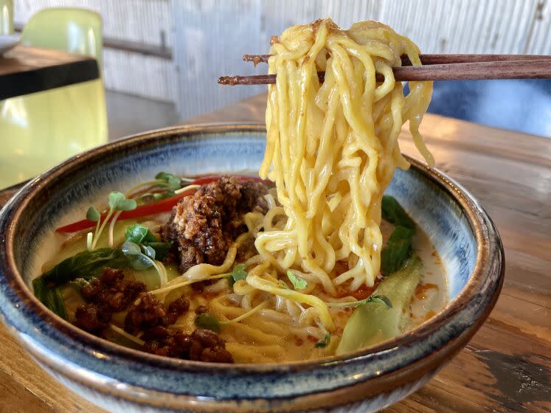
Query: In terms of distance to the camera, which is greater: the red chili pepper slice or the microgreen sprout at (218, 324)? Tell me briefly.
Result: The red chili pepper slice sits farther back.
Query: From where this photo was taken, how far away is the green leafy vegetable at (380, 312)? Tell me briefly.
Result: Approximately 0.277 meters.
